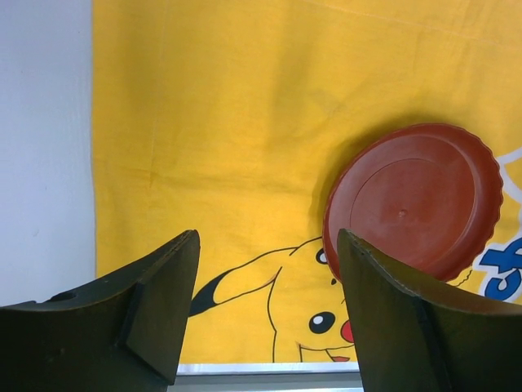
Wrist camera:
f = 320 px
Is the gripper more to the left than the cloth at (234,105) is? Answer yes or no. no
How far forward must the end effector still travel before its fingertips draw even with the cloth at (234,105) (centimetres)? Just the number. 12.7
